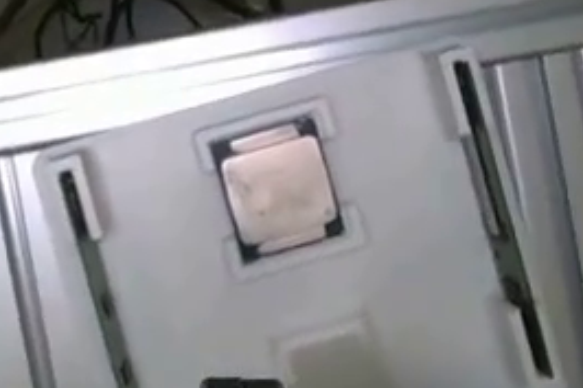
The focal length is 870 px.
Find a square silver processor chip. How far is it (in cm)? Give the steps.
Location: (281, 202)
Edge pixels: (262, 131), (294, 245)
Size in the image = sqrt((294 - 262)^2 + (245 - 131)^2) = 118 px
True size ≈ 4.9 cm
Depth = focal length * true size / size in the image = 870 * 4.9 / 118 = 36.1 cm
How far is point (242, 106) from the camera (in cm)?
37.1
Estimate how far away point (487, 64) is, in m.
0.382
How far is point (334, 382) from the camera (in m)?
0.314
